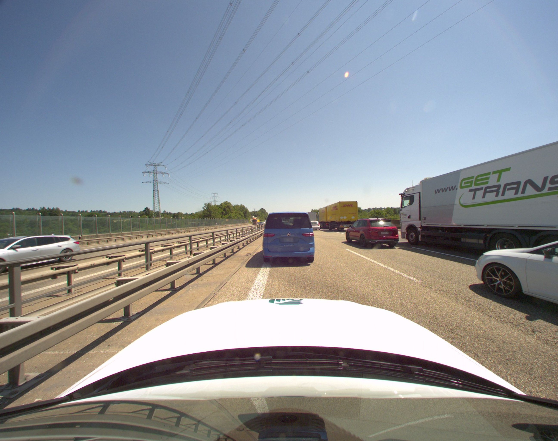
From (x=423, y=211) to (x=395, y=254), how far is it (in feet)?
13.7

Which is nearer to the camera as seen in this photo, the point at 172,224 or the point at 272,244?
the point at 272,244

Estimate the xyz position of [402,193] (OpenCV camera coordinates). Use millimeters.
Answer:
(7719, -1611, 13458)

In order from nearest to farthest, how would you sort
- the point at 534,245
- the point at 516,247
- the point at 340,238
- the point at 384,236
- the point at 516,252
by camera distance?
the point at 534,245
the point at 516,252
the point at 516,247
the point at 384,236
the point at 340,238

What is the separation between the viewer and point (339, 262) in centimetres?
752

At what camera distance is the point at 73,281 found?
605cm

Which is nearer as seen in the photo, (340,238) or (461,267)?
(461,267)

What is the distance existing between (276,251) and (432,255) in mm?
6670

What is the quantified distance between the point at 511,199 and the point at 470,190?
64.4 inches

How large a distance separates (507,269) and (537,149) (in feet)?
17.0

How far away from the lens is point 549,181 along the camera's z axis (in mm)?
6088

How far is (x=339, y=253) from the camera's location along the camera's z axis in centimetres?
937

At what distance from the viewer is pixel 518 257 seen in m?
3.78

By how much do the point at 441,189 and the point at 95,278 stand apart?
14.0m

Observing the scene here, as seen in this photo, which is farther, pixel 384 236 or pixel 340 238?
pixel 340 238

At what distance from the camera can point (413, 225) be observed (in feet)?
42.1

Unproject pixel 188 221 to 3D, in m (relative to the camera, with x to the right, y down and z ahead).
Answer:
(-23.80, 0.60, 52.81)

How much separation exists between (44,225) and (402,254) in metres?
31.3

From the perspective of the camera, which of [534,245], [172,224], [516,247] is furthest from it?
[172,224]

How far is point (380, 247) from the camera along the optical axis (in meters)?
11.1

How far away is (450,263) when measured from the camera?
700 cm

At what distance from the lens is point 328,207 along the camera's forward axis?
34.8m

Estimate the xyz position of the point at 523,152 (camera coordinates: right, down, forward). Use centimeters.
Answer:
(772, -212, 668)
